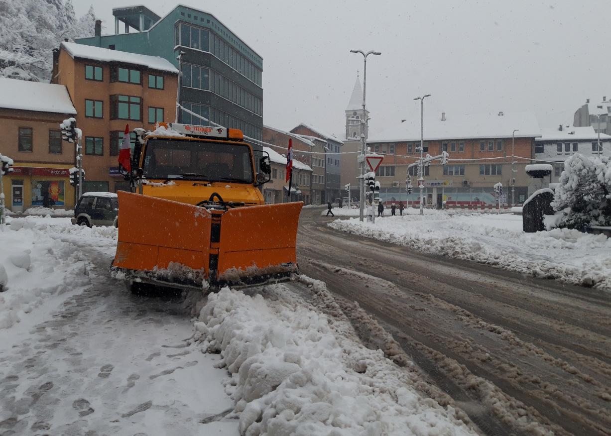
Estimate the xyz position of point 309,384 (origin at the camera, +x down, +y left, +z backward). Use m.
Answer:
(1.15, -0.03, -3.18)

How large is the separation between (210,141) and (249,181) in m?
0.96

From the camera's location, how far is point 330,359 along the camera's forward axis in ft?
13.2

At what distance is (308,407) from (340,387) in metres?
0.51

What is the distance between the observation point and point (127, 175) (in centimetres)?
718

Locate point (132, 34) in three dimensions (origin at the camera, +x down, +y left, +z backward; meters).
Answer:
(-17.98, 16.98, -45.16)

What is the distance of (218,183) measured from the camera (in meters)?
7.27

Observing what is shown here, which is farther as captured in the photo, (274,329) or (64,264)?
(64,264)

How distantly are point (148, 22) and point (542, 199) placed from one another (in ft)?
153

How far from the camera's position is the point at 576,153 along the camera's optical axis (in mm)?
14867

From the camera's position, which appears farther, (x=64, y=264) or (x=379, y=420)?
(x=64, y=264)

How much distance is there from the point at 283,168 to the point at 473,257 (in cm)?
5012

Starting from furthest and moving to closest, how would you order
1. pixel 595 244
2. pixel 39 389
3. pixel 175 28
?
pixel 175 28
pixel 595 244
pixel 39 389

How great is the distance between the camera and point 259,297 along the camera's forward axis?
233 inches

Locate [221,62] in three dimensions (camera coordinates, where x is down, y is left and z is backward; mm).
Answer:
(-14744, 7999, -43812)

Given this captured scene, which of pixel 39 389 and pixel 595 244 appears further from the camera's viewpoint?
pixel 595 244

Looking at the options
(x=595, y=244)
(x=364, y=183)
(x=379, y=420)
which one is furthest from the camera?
(x=364, y=183)

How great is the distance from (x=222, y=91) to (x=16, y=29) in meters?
25.9

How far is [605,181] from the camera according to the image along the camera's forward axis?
12.9 metres

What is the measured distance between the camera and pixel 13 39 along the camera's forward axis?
50031 millimetres

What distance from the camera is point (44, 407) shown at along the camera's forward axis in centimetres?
336

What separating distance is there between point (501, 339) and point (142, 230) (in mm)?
4355

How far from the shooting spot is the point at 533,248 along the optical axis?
12.2m
